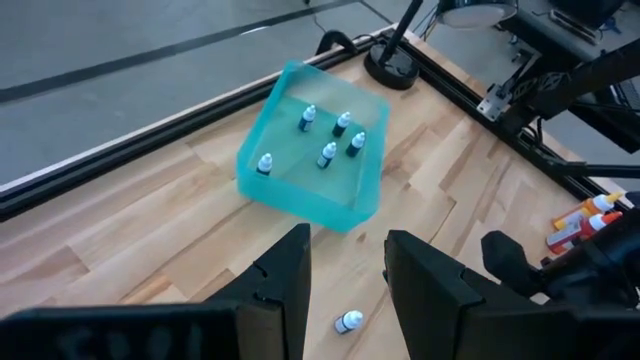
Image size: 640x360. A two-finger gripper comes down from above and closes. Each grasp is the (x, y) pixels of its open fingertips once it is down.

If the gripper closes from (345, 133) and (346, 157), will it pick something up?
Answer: No

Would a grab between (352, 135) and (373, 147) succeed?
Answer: No

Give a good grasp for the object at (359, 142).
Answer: [[344, 139], [366, 152]]

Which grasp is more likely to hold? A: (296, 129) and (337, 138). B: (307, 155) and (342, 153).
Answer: B

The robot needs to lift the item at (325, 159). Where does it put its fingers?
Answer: [[310, 166], [340, 147]]

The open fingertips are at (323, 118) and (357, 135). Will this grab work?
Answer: Yes

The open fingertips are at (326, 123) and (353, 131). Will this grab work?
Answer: Yes

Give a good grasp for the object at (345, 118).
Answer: [[329, 120], [351, 131]]

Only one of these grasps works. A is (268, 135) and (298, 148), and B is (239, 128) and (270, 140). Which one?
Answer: B

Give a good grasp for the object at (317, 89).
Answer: [[247, 120], [273, 131]]

